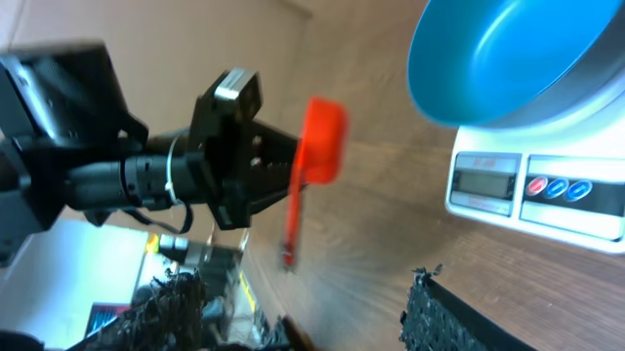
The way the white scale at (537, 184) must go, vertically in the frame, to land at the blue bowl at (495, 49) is up.
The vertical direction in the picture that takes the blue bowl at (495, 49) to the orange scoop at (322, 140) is down.
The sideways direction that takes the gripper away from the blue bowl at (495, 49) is left.
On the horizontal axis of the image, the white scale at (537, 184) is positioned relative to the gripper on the right.
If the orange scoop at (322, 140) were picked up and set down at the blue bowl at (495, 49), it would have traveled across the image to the right.
